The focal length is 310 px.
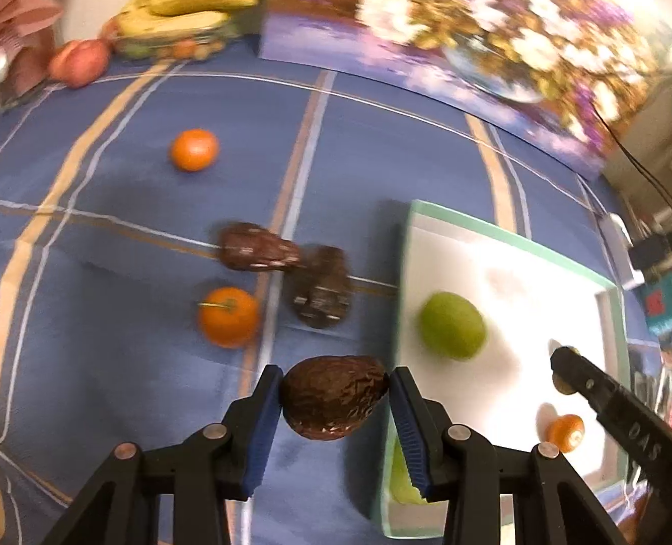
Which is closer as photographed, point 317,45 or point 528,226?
point 528,226

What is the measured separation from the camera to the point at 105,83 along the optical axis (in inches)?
10.48

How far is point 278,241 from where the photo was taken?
0.642 ft

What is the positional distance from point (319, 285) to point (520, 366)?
0.592 ft

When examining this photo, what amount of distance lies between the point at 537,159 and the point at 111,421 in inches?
22.25

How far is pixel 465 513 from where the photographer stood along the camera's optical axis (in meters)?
0.05

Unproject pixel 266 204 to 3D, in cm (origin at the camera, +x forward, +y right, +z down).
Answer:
(22.9, -5.3, -5.3)

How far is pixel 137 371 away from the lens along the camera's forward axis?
15.7cm

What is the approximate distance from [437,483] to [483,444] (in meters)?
0.02

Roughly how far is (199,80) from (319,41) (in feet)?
0.51

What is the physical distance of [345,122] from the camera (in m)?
0.29

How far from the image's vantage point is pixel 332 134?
0.28 m

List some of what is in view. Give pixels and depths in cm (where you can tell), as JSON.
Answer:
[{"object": "pink gift wrap", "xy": [1, 28]}, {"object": "white tray", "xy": [504, 240], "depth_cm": 24.3}, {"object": "flower painting", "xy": [454, 23]}, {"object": "dark wrinkled avocado", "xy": [333, 404], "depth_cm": 10.4}, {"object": "red apple", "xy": [79, 62]}, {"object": "clear container", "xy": [168, 48]}]

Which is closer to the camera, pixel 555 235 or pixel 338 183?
pixel 338 183

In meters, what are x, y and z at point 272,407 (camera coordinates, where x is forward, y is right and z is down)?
(0.097, -0.022, 0.046)

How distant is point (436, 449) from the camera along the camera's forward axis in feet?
0.23

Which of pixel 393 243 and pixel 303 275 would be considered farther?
pixel 393 243

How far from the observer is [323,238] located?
22.7cm
